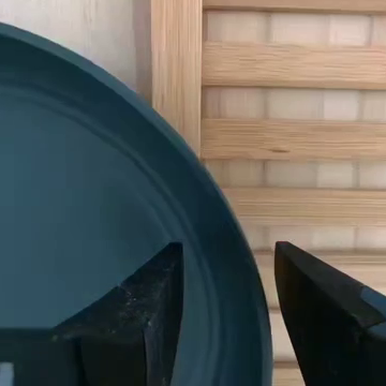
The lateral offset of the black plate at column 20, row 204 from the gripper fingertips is 7.9 cm to the left.
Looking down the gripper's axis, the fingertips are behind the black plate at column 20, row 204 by 2.5 cm.
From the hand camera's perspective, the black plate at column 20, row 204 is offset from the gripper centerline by 0.7 cm up.
